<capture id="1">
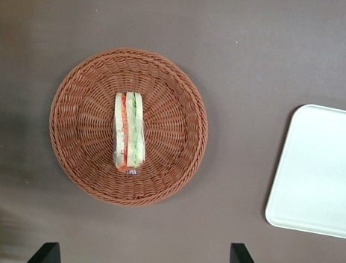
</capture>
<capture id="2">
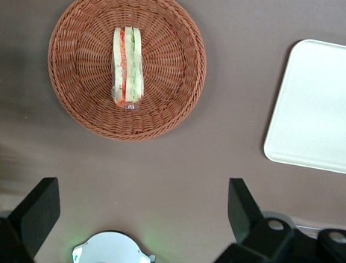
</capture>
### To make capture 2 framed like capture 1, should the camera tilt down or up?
up

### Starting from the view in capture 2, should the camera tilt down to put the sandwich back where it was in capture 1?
no

